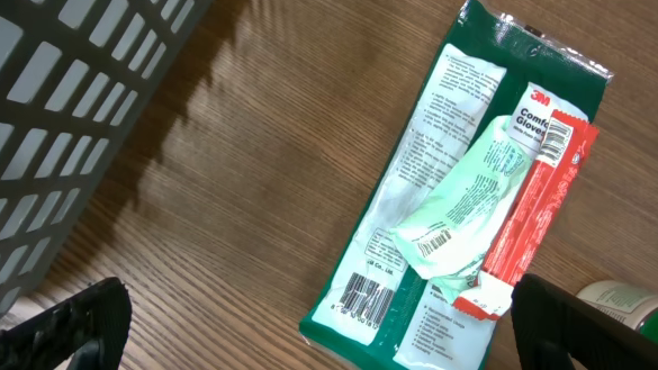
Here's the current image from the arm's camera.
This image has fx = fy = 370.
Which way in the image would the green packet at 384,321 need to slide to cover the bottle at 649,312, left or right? right
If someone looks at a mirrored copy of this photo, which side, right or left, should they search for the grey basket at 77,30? right
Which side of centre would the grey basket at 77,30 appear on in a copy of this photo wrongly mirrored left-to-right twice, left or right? left
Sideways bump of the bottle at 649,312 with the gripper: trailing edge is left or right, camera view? left
